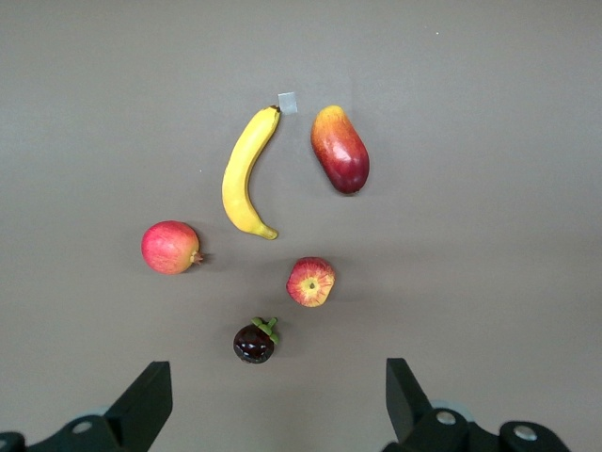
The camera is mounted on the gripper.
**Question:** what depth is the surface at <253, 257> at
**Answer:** Around 22.2 in.

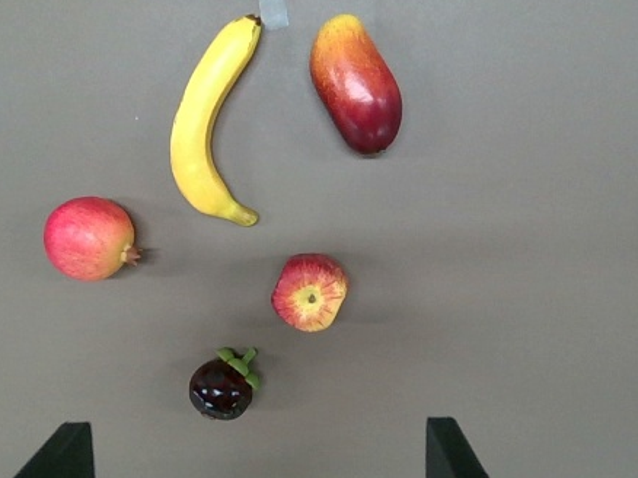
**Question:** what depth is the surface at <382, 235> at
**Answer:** Around 21.6 in.

